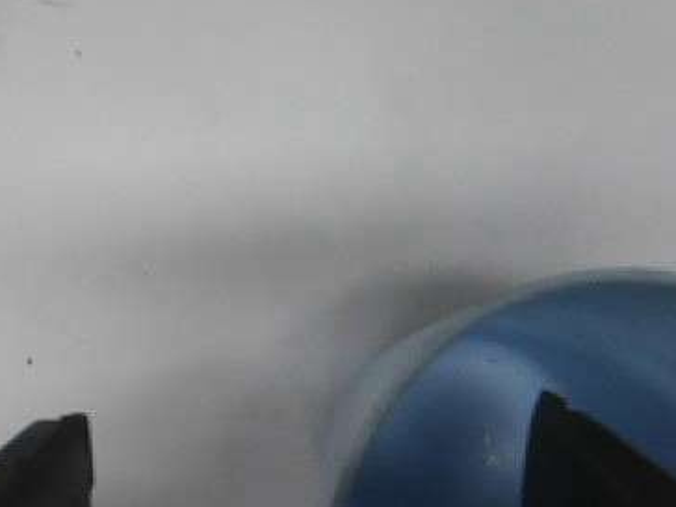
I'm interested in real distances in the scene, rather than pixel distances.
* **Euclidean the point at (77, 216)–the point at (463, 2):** 92 millimetres.
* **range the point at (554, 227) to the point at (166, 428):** 91 millimetres.
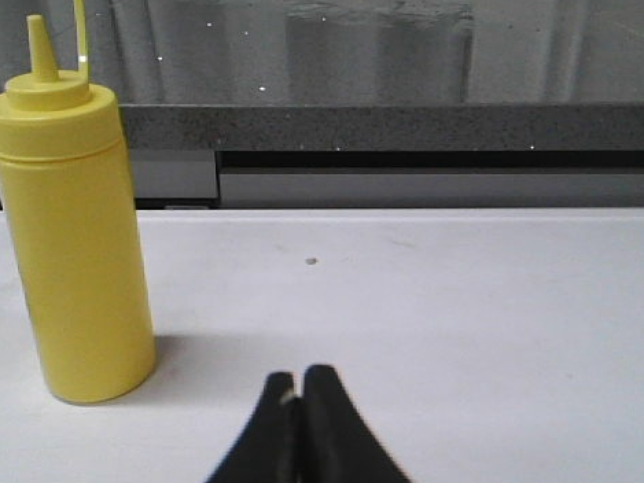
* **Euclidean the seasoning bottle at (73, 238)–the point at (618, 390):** 301 millimetres.
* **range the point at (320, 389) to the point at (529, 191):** 533 millimetres.
